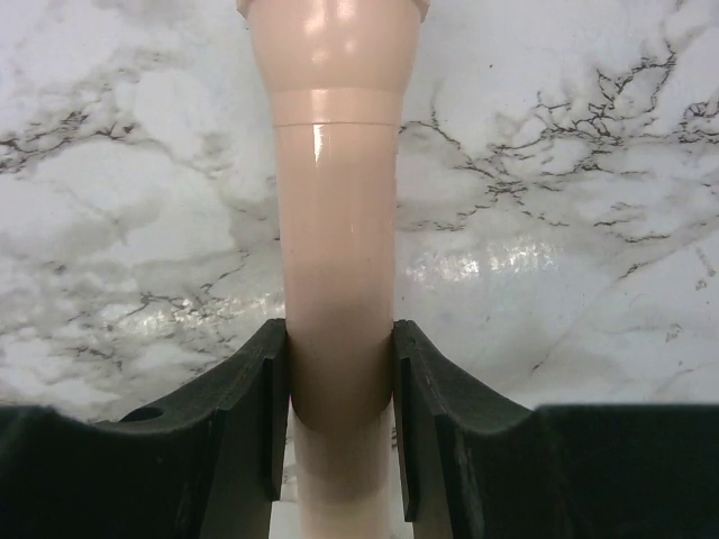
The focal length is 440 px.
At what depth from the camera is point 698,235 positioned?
17.1 centimetres

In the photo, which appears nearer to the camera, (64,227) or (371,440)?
(371,440)

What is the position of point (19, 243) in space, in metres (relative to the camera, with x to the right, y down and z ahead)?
(-0.135, -0.011, 0.172)

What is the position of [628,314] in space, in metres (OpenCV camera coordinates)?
(0.105, 0.017, 0.172)

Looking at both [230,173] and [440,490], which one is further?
[230,173]

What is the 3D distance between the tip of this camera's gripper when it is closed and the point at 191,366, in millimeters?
68

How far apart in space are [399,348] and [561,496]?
0.081 meters

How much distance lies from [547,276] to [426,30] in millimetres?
106

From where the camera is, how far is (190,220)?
17.1 centimetres

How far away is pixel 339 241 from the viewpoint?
0.120 metres

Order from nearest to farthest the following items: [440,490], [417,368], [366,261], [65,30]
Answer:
[440,490] < [417,368] < [366,261] < [65,30]

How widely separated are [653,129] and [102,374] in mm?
237

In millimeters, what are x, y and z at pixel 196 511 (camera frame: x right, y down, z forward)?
(-25, 36, 65)

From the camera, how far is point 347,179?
117 millimetres

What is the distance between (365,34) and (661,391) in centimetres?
17.1

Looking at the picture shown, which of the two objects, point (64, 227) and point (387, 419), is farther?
point (64, 227)

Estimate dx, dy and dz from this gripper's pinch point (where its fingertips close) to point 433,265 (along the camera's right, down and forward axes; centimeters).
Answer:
(3.3, -2.2, 2.3)

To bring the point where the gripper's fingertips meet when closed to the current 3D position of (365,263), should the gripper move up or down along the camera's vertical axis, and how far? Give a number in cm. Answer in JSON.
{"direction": "up", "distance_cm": 2.2}

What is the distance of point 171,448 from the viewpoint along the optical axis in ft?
0.182

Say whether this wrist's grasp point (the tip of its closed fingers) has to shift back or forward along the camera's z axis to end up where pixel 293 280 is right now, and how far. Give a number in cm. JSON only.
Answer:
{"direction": "back", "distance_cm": 2.2}

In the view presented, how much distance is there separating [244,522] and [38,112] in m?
0.173

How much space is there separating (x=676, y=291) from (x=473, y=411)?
14.6 centimetres

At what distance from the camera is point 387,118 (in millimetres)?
119

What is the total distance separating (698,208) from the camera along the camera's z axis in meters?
0.170

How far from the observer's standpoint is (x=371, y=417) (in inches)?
5.32

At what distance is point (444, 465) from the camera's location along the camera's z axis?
0.066 meters

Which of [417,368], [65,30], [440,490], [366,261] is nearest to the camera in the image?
[440,490]
